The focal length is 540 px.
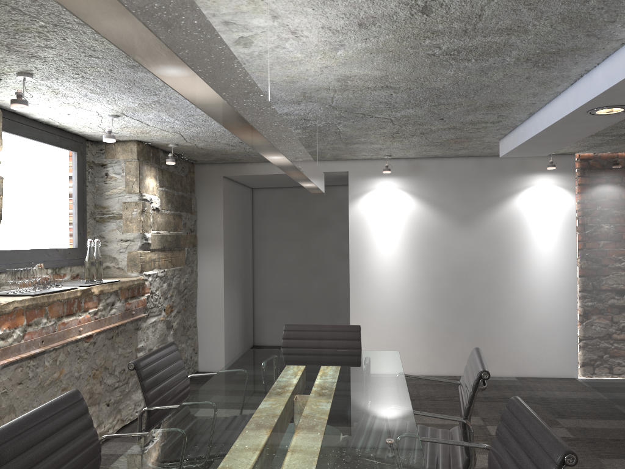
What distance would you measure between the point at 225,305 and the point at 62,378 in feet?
8.34

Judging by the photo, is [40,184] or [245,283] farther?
[245,283]

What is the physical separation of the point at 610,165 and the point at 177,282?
3.86 meters

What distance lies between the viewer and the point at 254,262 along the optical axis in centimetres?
692

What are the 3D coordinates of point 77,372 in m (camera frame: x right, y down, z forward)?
(-1.43, 0.84, 3.30)

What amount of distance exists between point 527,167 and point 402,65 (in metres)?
3.23

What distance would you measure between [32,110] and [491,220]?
4028 mm

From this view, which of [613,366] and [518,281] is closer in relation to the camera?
[613,366]

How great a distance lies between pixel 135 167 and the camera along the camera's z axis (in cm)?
424

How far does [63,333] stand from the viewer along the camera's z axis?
10.2ft

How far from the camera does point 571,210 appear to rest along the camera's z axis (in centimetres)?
520

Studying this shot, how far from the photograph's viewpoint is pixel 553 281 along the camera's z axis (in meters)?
5.21

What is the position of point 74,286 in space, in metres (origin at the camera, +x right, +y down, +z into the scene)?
(-1.53, 0.33, 3.47)

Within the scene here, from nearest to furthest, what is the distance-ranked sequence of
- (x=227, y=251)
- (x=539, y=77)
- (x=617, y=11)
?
(x=617, y=11) < (x=539, y=77) < (x=227, y=251)

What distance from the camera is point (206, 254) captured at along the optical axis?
18.3 feet

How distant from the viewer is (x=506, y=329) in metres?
5.26

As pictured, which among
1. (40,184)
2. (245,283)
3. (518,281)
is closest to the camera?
(40,184)

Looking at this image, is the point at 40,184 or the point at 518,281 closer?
the point at 40,184

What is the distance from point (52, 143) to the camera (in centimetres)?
370

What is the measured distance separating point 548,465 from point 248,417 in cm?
104

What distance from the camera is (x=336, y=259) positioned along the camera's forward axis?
6.81 metres

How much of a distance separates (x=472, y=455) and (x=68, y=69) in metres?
2.40

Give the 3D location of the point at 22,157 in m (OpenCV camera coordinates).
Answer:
(-1.84, -0.49, 3.42)
